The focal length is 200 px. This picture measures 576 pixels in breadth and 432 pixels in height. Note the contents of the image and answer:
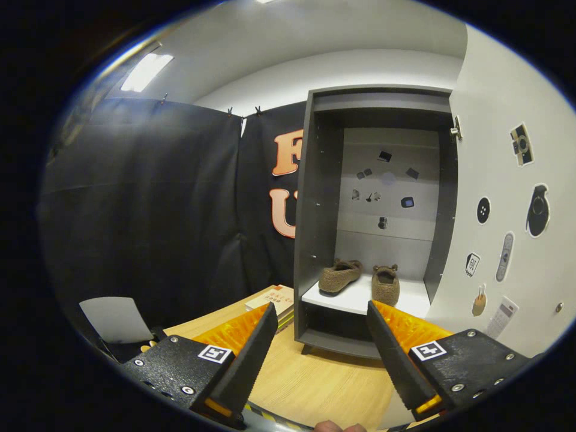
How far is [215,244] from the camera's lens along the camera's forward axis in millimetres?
1120

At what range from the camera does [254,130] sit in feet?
4.023

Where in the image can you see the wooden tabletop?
(314, 384)

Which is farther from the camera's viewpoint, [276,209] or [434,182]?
[276,209]

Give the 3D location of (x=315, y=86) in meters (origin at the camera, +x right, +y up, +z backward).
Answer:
(0.177, 1.329, -1.370)

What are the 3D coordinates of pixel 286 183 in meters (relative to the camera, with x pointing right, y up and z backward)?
(-0.011, 0.201, -1.045)

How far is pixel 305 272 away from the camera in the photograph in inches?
19.06

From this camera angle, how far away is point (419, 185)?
53.5 cm

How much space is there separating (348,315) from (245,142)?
128.4 centimetres

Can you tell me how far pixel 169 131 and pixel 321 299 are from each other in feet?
4.049

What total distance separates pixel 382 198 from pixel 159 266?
113.1cm

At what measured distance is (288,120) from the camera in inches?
42.38

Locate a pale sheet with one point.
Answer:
(115, 319)

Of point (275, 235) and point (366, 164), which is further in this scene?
point (275, 235)

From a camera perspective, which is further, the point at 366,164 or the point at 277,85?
the point at 277,85

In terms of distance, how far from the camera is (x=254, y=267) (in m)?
1.184

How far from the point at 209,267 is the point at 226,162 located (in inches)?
29.57

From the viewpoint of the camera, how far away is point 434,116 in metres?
0.326

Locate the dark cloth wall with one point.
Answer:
(140, 204)

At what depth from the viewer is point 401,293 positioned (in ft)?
1.496

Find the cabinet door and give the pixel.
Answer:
[530, 251]
